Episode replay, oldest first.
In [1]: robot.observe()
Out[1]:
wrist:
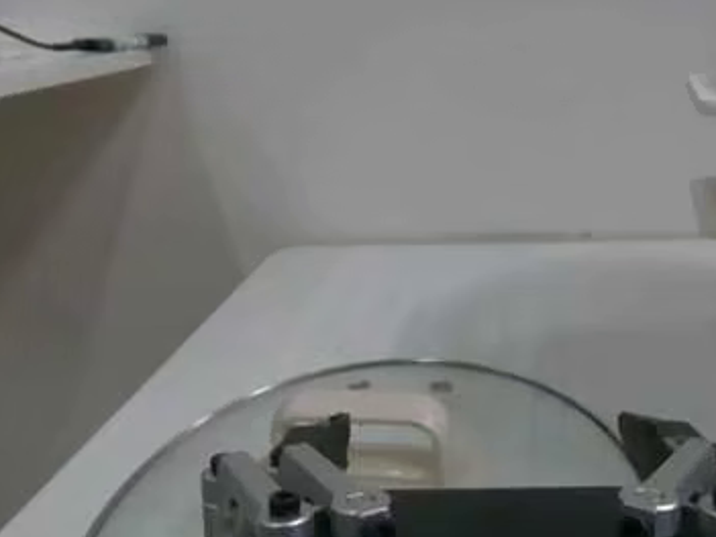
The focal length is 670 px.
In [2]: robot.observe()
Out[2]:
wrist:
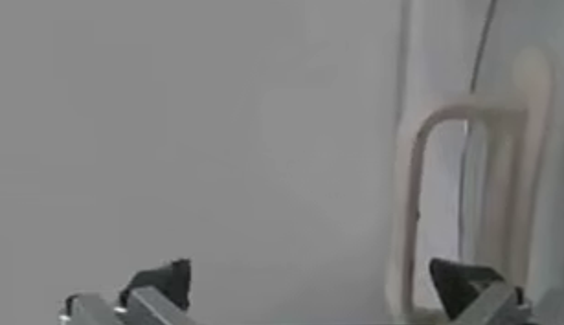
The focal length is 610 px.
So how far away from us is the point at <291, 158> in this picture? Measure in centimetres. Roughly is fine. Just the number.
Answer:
61
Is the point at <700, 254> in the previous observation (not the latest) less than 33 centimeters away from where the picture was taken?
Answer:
no
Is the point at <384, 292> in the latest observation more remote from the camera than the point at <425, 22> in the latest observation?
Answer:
yes
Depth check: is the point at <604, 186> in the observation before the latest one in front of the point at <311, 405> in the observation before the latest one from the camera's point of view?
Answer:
no
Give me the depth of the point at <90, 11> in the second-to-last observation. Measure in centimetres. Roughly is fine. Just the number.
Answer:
70
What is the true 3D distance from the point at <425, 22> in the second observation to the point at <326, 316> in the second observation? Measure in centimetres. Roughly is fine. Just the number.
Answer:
32
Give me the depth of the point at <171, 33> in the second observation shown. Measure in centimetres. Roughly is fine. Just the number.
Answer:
59
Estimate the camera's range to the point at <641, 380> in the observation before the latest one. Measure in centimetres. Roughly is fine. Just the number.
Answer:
42
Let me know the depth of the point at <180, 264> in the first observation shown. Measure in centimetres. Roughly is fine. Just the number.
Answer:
78
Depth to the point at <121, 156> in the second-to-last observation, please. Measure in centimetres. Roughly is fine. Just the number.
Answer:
75
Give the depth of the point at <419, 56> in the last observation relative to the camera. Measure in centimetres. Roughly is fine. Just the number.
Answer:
53
